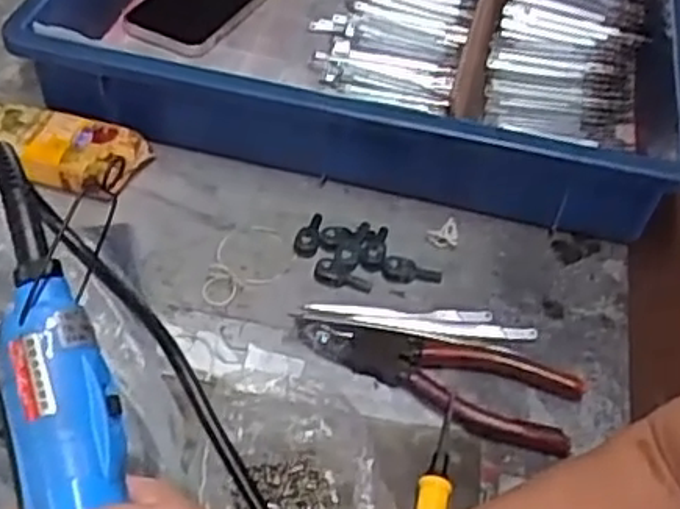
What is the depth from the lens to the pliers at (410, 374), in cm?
47.4
